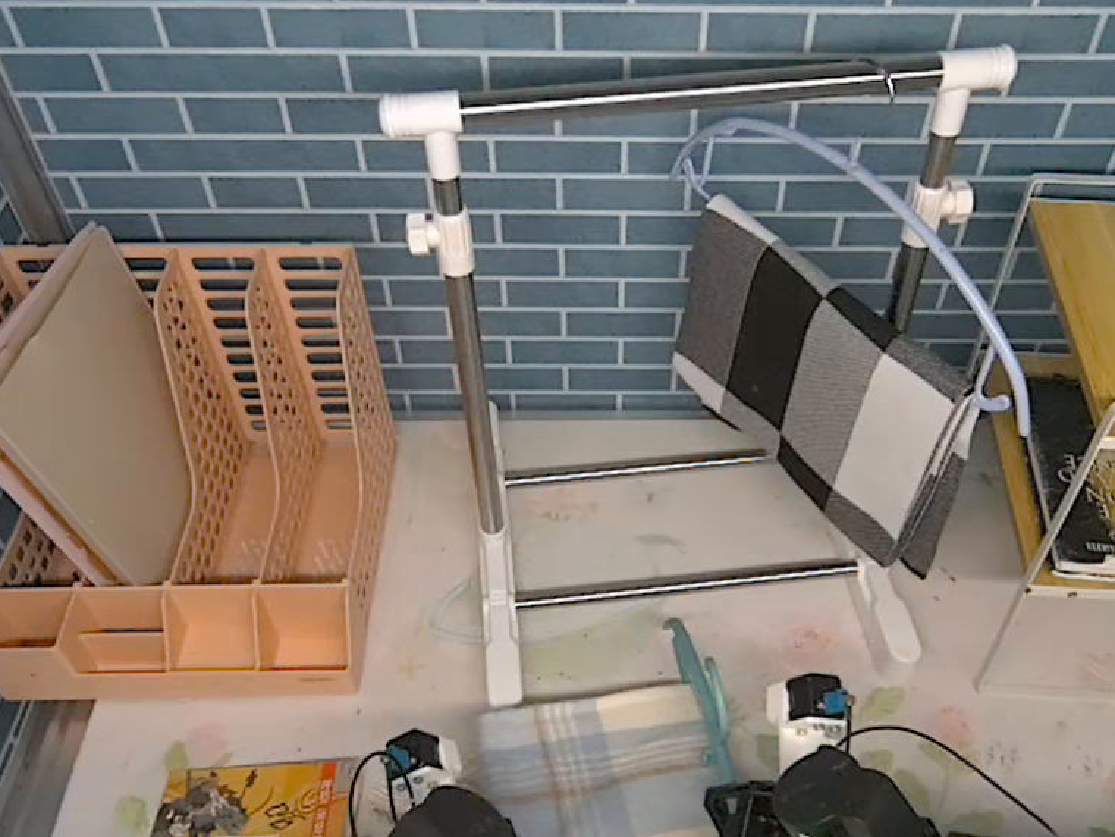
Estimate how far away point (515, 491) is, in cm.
115.2
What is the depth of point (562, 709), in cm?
92.3
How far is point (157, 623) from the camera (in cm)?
96.3
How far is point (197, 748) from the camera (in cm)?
97.4
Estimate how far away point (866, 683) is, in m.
1.022
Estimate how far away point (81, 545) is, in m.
0.938
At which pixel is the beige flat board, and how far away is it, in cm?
(94, 428), 101.8 cm
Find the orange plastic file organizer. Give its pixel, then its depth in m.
(285, 489), 1.056 m
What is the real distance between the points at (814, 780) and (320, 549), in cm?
65.2
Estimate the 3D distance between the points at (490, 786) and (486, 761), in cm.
2.5
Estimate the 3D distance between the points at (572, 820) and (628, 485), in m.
0.404
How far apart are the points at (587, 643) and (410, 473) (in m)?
0.299
